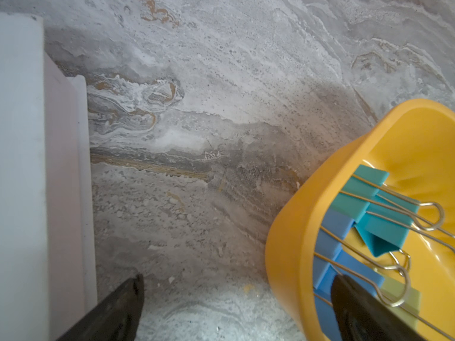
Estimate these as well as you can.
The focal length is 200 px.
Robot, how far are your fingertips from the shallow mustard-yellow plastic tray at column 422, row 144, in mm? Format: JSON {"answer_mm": 144}
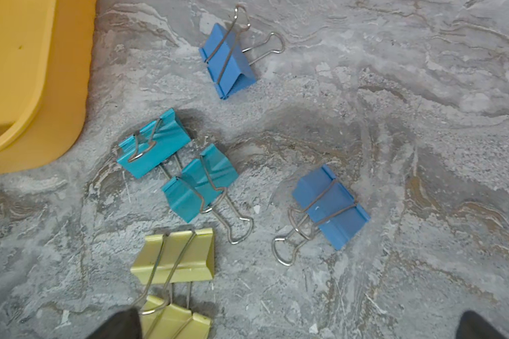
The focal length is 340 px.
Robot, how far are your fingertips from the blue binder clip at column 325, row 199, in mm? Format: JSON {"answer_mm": 143}
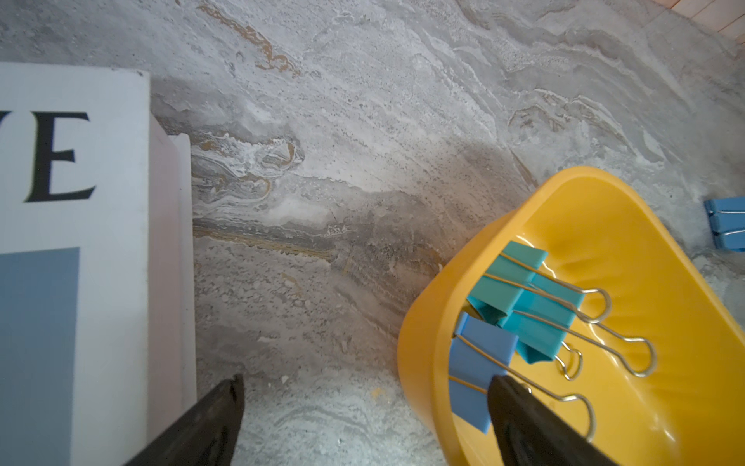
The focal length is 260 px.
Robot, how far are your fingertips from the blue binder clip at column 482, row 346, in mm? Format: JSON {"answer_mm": 79}
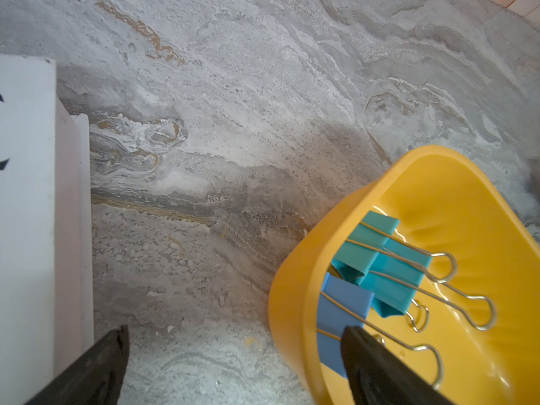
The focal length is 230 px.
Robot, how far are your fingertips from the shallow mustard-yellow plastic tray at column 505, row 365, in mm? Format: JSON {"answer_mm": 236}
